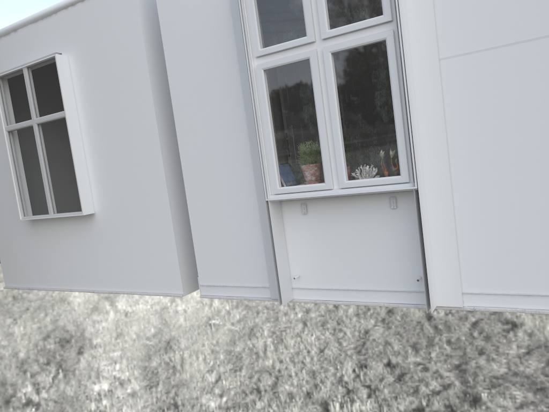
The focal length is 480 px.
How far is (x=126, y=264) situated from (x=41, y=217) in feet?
3.78

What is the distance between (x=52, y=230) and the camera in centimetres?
507

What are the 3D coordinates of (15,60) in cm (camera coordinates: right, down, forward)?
(-269, -150, 494)

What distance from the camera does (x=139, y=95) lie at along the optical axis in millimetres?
4143

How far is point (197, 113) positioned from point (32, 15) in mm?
2245

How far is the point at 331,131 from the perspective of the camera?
3.17 metres

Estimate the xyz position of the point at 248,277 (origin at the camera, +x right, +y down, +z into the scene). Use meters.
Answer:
(-0.21, 0.59, 3.85)

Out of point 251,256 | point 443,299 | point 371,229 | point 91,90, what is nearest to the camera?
point 443,299

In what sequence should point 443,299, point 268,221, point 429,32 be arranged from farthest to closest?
point 268,221 → point 443,299 → point 429,32

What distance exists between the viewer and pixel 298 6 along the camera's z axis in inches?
124

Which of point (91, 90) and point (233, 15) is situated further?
point (91, 90)

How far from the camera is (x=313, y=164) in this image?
3.28 m

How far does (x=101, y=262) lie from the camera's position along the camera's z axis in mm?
4743

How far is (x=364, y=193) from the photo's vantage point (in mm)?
3085

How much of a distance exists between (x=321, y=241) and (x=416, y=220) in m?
0.71

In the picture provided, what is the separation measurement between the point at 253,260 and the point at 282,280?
0.37 m

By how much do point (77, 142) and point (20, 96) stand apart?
82.9 inches

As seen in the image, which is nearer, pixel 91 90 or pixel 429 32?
pixel 429 32

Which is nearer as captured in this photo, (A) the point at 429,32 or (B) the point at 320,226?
(A) the point at 429,32

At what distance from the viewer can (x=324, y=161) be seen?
10.5ft

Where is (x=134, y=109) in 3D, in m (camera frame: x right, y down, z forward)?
(-1.24, -0.84, 4.20)

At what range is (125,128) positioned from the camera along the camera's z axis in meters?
4.29

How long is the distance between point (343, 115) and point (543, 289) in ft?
5.22
